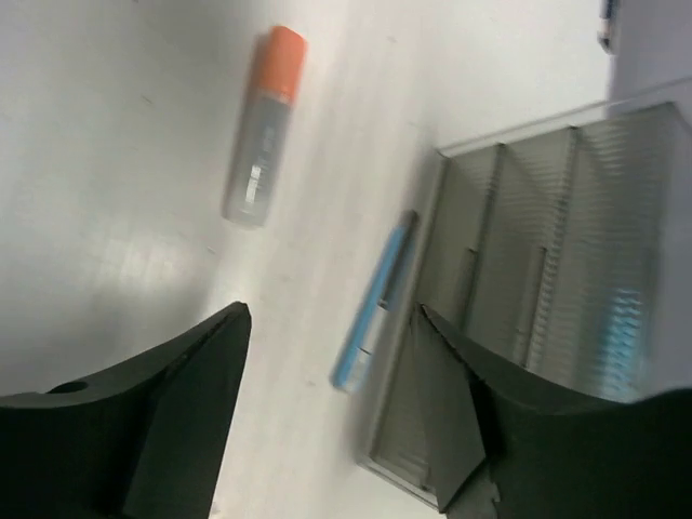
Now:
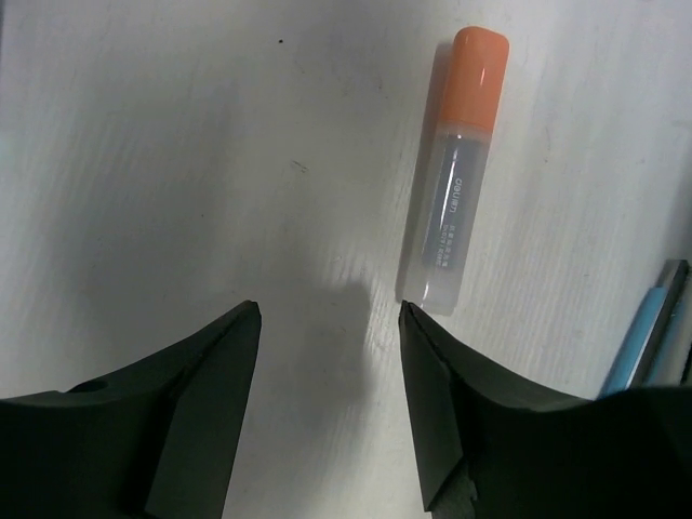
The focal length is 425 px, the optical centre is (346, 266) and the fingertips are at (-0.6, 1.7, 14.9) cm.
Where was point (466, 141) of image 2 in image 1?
[276, 102]
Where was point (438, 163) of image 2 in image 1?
[257, 116]
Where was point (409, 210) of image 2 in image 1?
[233, 142]
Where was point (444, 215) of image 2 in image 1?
[261, 153]
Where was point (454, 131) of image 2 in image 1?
[268, 94]
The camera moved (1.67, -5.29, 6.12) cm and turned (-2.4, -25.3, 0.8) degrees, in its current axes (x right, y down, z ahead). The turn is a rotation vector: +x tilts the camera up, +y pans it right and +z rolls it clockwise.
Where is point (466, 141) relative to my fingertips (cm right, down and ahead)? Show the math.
Match in image 1: (276, 102)
Lens distortion: small
With the camera's turn undone = (276, 102) rotated by (2.4, 25.3, -0.8) degrees = (465, 76)
Shift in y = 76 - 141 = -65 px
Pixels from centre = 76 - 266 = -190 px
Depth = (focal length * move down - pixels from centre * move ahead) / shift = (425 * (-5.29) - (-190) * 6.12) / (-65) = (-2248.25 - (-1162.8)) / (-65) = -1085.45 / (-65) = 16.7 cm
Right of the camera = (x - centre x) * depth / focal length = (466 - 346) * 16.7 / 425 = 4.7 cm
Down from the camera = (y - centre y) * depth / focal length = (141 - 266) * 16.7 / 425 = -4.9 cm
Offset = (right, down, depth) - fingertips = (4.7, -4.9, 16.7) - (-0.6, 1.7, 14.9) = (5.3, -6.6, 1.8) cm
Would the fingertips close on that exact spot? no
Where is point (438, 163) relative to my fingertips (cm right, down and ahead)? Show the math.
Match in image 1: (257, 116)
Lens distortion: small
With the camera's turn undone = (257, 116) rotated by (2.4, 25.3, -0.8) degrees = (446, 95)
Shift in y = 95 - 163 = -68 px
Pixels from centre = 95 - 266 = -171 px
Depth = (focal length * move down - pixels from centre * move ahead) / shift = (425 * (-5.29) - (-171) * 6.12) / (-68) = (-2248.25 - (-1046.52)) / (-68) = -1201.73 / (-68) = 17.7 cm
Right of the camera = (x - centre x) * depth / focal length = (438 - 346) * 17.7 / 425 = 3.8 cm
Down from the camera = (y - centre y) * depth / focal length = (163 - 266) * 17.7 / 425 = -4.3 cm
Offset = (right, down, depth) - fingertips = (3.8, -4.3, 17.7) - (-0.6, 1.7, 14.9) = (4.4, -6.0, 2.8) cm
Would the fingertips close on that exact spot? no
